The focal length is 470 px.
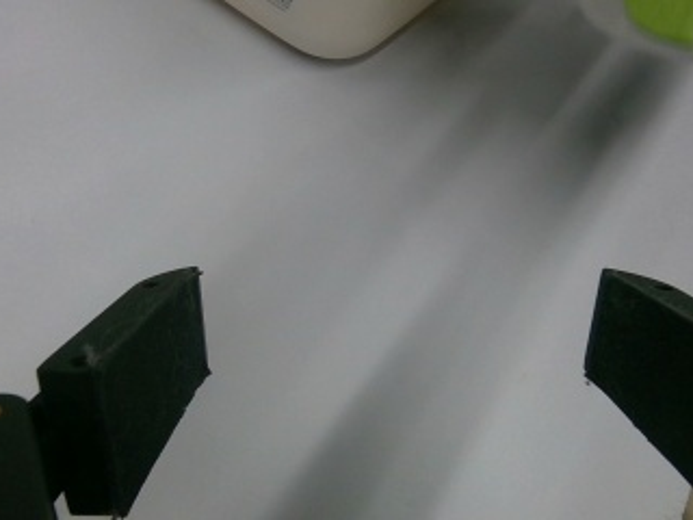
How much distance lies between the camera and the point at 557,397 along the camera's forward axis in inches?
6.97

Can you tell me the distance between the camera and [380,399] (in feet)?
0.548

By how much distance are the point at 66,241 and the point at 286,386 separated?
0.098m

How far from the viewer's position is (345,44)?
0.227 metres

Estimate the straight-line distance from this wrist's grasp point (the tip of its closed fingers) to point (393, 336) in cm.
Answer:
6.8

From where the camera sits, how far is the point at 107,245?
0.581 feet

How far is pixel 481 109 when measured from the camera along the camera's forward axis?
23.8cm

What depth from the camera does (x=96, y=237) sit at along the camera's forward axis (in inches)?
7.02

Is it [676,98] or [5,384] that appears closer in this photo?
[5,384]

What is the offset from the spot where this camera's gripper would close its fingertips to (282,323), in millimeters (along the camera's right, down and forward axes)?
(-35, 16, 61)

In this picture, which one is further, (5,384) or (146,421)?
(5,384)

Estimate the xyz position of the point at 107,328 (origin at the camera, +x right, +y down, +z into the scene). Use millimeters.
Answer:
(-37, 11, 73)

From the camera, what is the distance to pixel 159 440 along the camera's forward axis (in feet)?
0.263

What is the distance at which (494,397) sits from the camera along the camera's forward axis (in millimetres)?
173

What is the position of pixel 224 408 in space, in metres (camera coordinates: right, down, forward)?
(-0.041, 0.050, 0.158)

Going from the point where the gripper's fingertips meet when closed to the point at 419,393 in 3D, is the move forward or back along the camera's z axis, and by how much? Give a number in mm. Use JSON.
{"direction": "forward", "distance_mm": 57}

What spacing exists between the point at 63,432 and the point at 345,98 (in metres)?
0.196

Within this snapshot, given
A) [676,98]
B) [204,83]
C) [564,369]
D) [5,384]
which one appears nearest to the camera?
[5,384]

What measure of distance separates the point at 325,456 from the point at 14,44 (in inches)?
8.77

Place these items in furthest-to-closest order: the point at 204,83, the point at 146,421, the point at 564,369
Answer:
1. the point at 204,83
2. the point at 564,369
3. the point at 146,421

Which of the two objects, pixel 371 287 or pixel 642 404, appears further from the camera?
pixel 371 287

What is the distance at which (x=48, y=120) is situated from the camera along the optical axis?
0.647 ft

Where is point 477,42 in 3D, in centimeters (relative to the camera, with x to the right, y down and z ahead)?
(7.3, -12.2, 26.0)

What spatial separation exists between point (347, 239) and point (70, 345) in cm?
13.3

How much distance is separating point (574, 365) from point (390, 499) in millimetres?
90

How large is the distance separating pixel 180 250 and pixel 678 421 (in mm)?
161

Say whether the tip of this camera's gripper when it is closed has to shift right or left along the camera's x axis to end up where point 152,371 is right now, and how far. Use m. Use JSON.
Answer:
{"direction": "left", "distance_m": 0.043}
